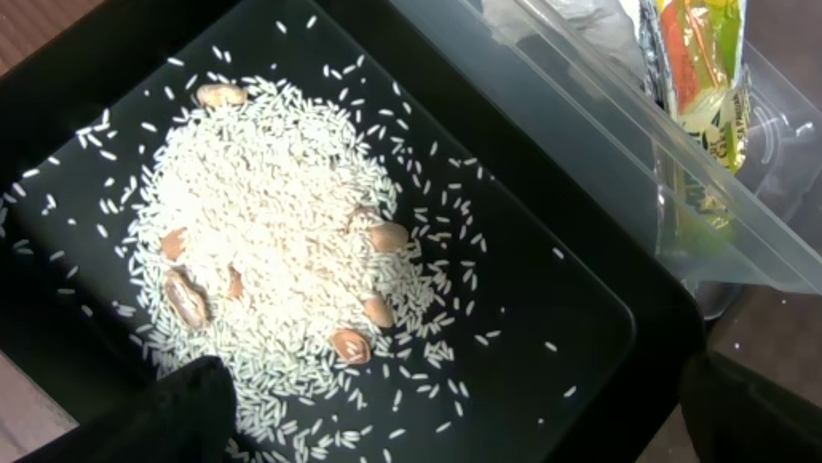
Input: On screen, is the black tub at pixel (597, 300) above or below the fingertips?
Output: above
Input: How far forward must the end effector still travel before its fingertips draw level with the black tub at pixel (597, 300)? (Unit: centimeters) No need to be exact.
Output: 13
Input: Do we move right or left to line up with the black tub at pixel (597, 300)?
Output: right
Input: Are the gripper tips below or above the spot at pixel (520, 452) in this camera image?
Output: above
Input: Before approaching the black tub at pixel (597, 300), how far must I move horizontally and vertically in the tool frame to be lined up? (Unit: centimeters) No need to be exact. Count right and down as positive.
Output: (7, 8)
